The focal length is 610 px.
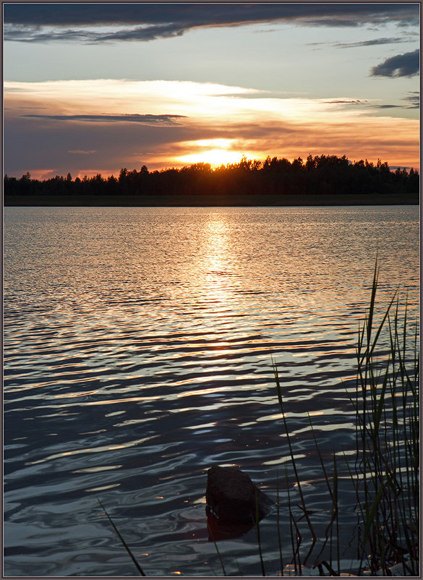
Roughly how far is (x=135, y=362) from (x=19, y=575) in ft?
22.1

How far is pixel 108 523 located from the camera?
6.33m

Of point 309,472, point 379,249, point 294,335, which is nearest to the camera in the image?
point 309,472

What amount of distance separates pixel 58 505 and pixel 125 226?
6430 centimetres

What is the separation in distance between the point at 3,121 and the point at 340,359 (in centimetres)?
820

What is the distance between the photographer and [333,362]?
1177 cm

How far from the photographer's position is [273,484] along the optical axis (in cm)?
699

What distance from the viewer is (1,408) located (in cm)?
558

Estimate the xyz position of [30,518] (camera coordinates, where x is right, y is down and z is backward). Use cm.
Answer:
(-190, 239, -640)

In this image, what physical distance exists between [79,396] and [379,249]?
28470 millimetres

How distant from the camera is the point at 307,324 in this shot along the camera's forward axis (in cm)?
1538

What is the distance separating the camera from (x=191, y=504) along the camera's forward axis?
665 centimetres

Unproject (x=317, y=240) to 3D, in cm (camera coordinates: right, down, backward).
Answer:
(782, -367, -4522)

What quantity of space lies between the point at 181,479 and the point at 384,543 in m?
3.19

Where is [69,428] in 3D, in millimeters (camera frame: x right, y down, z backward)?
(-2043, 1996, -8797)

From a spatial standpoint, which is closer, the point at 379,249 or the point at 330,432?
the point at 330,432

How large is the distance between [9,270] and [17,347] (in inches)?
583

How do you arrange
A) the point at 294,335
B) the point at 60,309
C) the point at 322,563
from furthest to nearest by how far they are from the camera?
the point at 60,309
the point at 294,335
the point at 322,563

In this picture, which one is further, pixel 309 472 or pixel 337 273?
pixel 337 273

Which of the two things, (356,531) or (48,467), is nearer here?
(356,531)

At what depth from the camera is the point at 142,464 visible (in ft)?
24.9

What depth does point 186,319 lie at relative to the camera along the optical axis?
16719 millimetres

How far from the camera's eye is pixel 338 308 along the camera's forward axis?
17.5 meters
